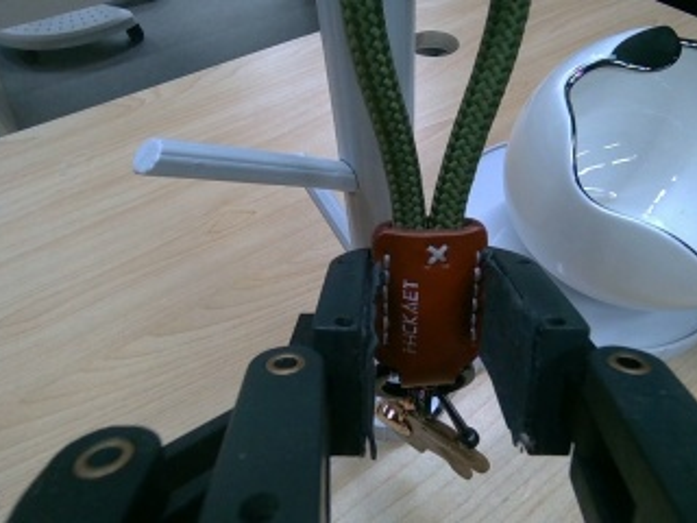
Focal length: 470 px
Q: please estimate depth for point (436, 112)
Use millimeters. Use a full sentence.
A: Point (436, 112) sits 368 mm from the camera.
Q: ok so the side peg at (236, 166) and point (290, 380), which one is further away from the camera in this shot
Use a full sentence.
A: Of the side peg at (236, 166) and point (290, 380), the one with the larger depth is the side peg at (236, 166).
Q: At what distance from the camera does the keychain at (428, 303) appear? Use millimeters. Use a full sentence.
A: The z-distance from the camera to the keychain at (428, 303) is 91 mm.
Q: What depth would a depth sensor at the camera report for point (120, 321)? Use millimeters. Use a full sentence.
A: From the viewpoint of this photo, point (120, 321) is 264 mm away.
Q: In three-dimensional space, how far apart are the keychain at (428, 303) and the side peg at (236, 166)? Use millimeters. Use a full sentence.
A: The estimated distance from the side peg at (236, 166) to the keychain at (428, 303) is 47 mm.
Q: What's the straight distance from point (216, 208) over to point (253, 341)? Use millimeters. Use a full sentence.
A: The vector from point (216, 208) to point (253, 341) has a length of 106 mm.
